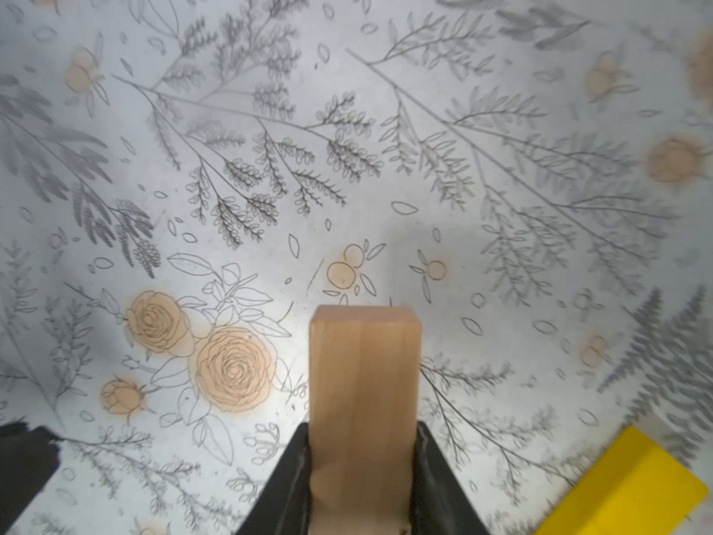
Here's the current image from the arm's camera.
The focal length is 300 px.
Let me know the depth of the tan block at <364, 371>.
7.9 cm.

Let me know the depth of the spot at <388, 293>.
13.4 cm.

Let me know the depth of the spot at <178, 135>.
13.0 cm.

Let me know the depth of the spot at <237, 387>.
14.0 cm.

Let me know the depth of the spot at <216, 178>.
13.2 cm.

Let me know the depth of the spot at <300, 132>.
12.8 cm.

